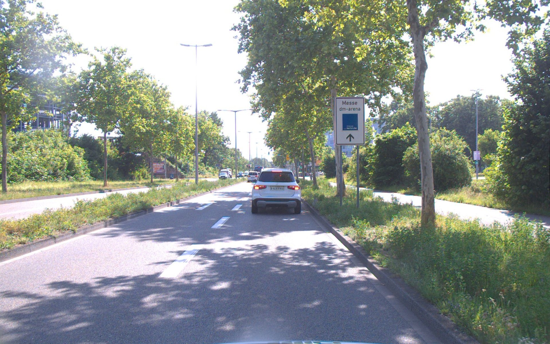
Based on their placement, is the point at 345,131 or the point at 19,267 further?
the point at 345,131

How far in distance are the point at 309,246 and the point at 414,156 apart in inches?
1027

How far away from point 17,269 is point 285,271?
13.6 ft

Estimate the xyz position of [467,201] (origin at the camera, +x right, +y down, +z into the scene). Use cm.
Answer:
(921, 150, 2273)

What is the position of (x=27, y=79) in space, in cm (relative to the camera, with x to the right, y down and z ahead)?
(-1422, -480, 2608)

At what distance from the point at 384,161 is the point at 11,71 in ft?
93.9

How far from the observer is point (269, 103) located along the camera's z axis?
86.9 feet

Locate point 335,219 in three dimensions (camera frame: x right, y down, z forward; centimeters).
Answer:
(156, 132, 1281)

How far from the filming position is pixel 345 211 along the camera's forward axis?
42.1 feet

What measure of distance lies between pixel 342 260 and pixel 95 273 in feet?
13.1

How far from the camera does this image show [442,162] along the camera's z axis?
95.2 ft

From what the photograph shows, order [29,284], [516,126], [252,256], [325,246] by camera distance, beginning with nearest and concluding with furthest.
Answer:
[29,284]
[252,256]
[325,246]
[516,126]

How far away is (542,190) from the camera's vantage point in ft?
57.2

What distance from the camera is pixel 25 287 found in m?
6.09

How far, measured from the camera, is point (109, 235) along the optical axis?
11147 millimetres

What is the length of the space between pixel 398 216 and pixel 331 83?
11.0 metres

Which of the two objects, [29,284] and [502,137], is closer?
[29,284]

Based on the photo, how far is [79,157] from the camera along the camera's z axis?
64.9 metres

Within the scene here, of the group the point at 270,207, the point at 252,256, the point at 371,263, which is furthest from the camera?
the point at 270,207

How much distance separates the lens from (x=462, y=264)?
5.33 meters

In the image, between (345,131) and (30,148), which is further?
(30,148)

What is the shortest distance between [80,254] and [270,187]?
8322 mm

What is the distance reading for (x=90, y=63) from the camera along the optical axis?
38.7 meters
